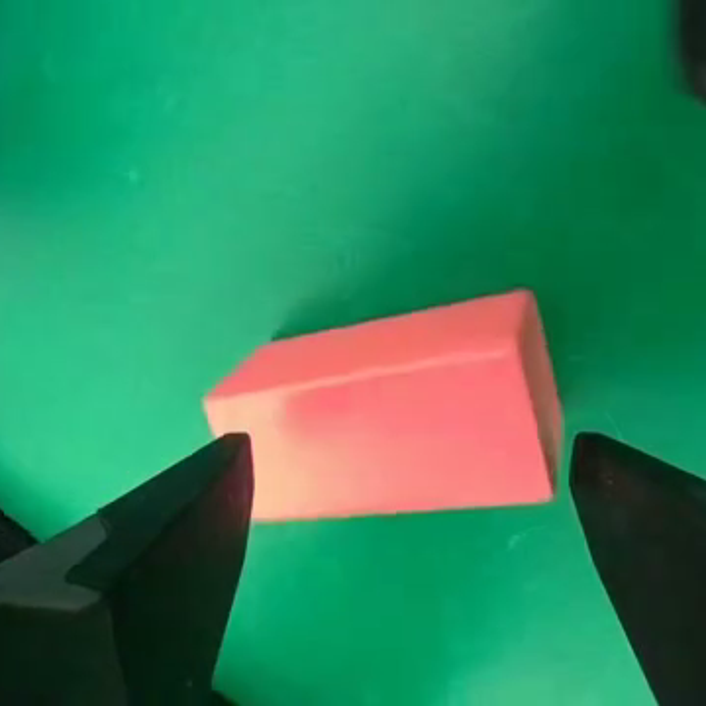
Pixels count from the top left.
Which way should you move, and how far in each direction, so you point directly at the pink block near (399, 414) in centimetres? Write numbers in words.
Zero centimetres left; one centimetre up.
